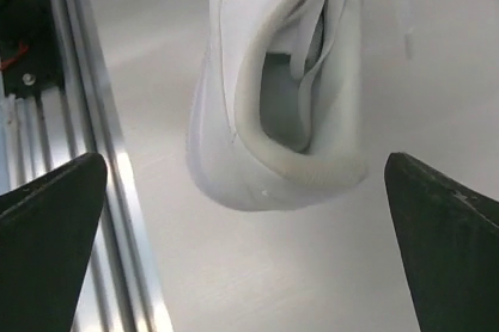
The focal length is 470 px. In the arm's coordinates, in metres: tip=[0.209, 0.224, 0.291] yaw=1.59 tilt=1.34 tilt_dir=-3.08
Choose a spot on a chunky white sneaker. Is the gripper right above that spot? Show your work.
Chunky white sneaker: at (274, 146)
Going straight down, the gripper lands at: (269, 201)
Offset right in the image ≈ 0.004 m
Offset up in the image ≈ 0.019 m
Image right, in the arm's axes = (cos(yaw), sin(yaw)) = (cos(1.59), sin(1.59)) = (-0.019, 1.000)
Image up, in the arm's axes = (-sin(yaw), cos(yaw)) = (-1.000, -0.019)
Move = offset right · image right + offset up · image up = 0.004 · (-0.019, 1.000) + 0.019 · (-1.000, -0.019) = (-0.019, 0.004) m
Target = tip + move = (0.209, 0.224) + (-0.019, 0.004) = (0.190, 0.228) m
Length of the move = √((-0.019)² + 0.004²) = 0.019 m
Lined up (within 0.02 m)? 0.019 < 0.02, so yes
